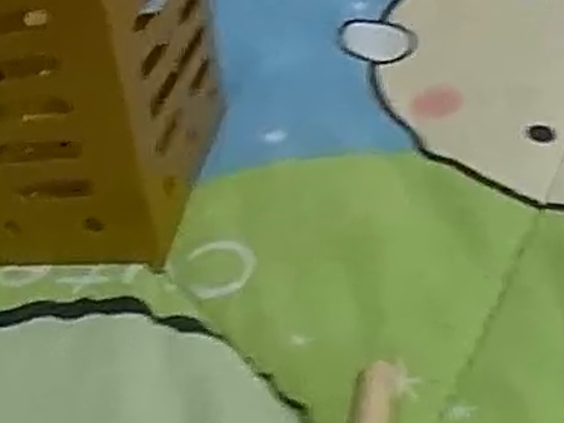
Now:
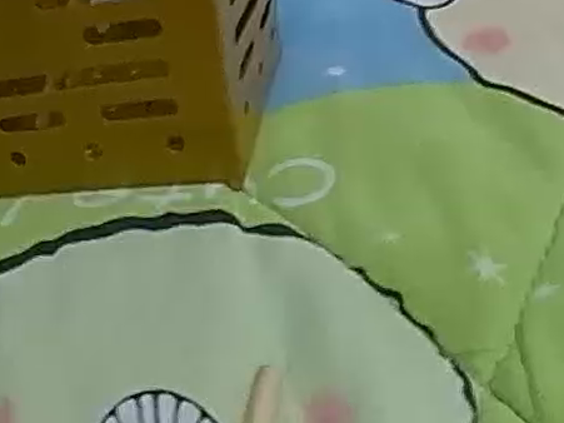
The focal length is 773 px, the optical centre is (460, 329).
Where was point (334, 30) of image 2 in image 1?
[279, 87]
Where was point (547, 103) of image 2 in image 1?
[491, 180]
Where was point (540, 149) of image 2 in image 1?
[477, 237]
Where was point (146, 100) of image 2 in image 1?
[61, 180]
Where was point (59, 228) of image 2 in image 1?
out of view
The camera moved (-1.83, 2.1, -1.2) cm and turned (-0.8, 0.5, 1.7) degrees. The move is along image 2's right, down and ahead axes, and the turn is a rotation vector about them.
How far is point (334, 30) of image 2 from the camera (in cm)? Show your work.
In image 1: (279, 87)
Lens distortion: too large to triangulate
Estimated depth ≈ 22.9 cm
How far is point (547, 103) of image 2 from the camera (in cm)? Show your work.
In image 1: (491, 180)
Lens distortion: too large to triangulate
Estimated depth ≈ 20.0 cm
